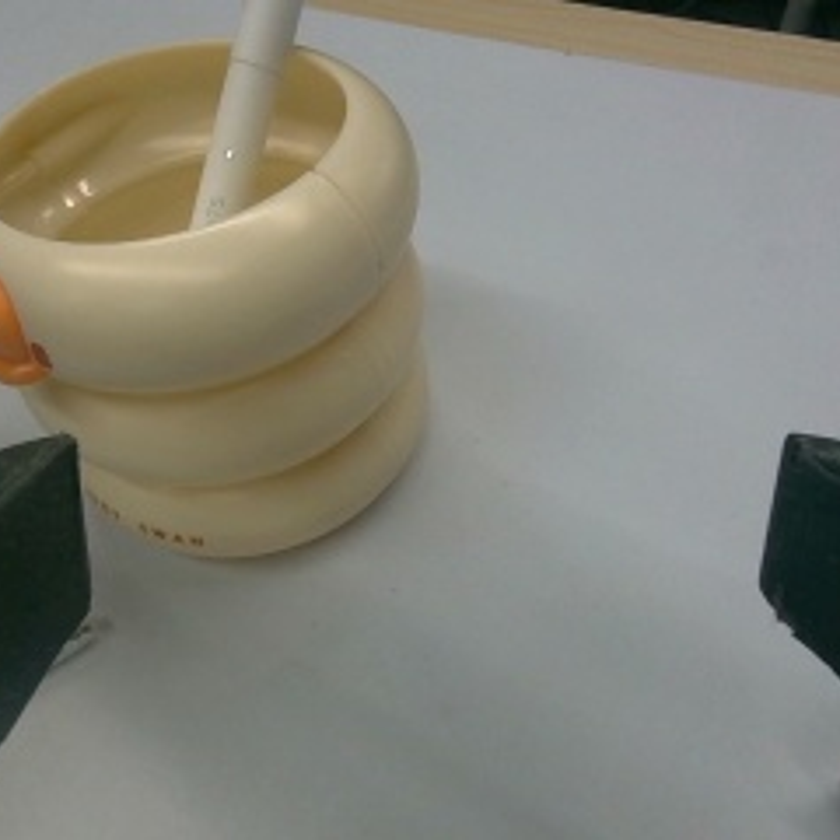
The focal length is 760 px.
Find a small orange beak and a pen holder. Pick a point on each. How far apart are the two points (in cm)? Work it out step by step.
Small orange beak: pixel (15, 358), depth ≈ 13.9 cm
Pen holder: pixel (208, 348), depth ≈ 13.6 cm
Offset across the image ≈ 3.6 cm
Depth offset = 13.9 - 13.6 = 0.3 cm
Total distance = √(offset across the image² + depth offset²) = √(3.6² + 0.3²) = 3.6 cm
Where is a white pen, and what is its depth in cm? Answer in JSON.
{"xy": [246, 96], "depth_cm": 16.6}
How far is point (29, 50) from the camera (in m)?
0.416
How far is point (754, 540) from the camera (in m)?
0.185
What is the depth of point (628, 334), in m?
0.233
